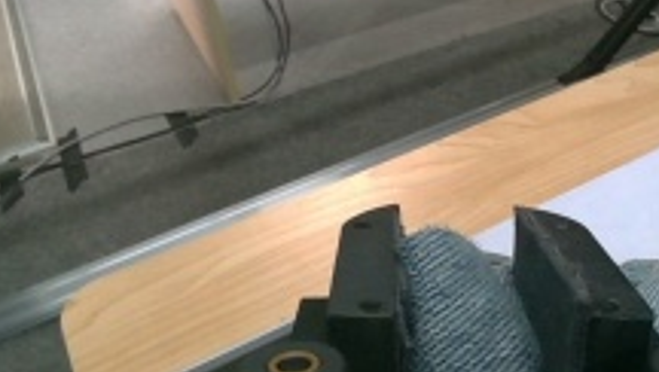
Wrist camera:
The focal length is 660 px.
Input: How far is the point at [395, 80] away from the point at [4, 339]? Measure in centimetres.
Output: roughly 103.4 cm
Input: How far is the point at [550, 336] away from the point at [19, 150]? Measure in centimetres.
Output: roughly 176.0 cm
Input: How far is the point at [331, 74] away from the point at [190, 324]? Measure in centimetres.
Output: roughly 141.6 cm
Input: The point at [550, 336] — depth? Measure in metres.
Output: roughly 0.082 m
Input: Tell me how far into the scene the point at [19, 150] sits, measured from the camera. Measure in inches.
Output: roughly 65.6 in
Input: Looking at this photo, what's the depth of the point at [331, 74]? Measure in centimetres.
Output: roughly 174.2 cm
